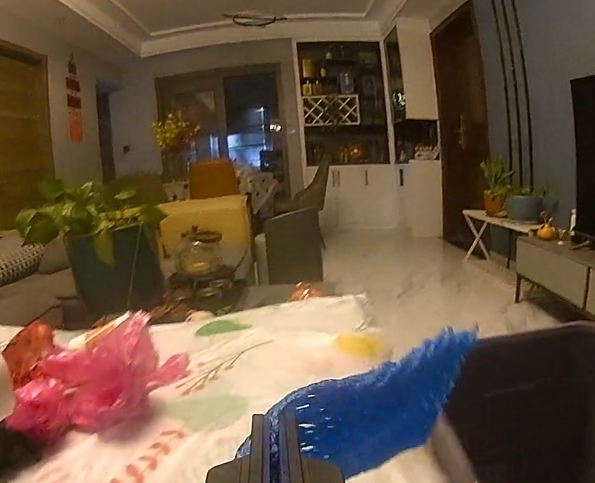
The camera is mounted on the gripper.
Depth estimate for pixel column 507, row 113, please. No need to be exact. 112 inches.
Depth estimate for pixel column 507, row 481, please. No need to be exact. 14 inches.
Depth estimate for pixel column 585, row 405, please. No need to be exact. 13 inches.
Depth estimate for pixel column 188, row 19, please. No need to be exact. 165 inches.
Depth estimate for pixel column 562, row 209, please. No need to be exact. 90 inches.
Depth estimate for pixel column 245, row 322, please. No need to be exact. 22 inches.
